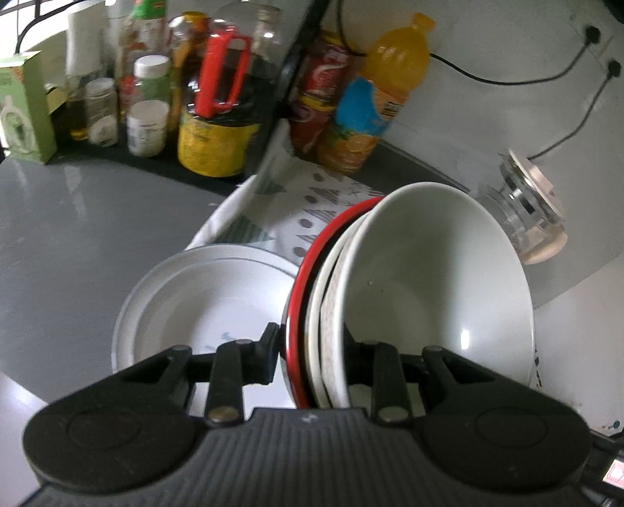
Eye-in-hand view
Operator: Can the camera see the red can right now?
Robot: yes
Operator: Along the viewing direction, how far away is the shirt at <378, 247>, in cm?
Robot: no shirt in this image
Operator: is there an orange juice bottle here
Robot: yes
Operator: distance camera the white plate at <203, 304>
Report lengths in cm.
Robot: 26.5
